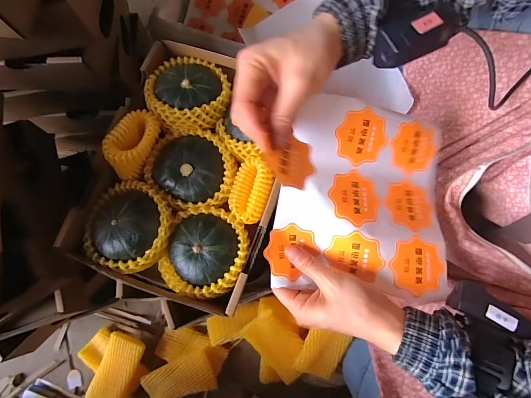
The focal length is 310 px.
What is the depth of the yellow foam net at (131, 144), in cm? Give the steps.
Opposite edges: (110, 165), (157, 118)
Real size ≈ 8.3 cm
Apparent size = √((157 − 110)² + (165 − 118)²) = 66 px
Depth = focal length × real size ÷ apparent size = 310 × 8.3 ÷ 66 = 39.0 cm
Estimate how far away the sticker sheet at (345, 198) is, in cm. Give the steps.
Opposite edges: (314, 96), (314, 288)
Real size ≈ 19.8 cm
Apparent size = 288 − 96 = 192 px
Depth = focal length × real size ÷ apparent size = 310 × 19.8 ÷ 192 = 32.0 cm
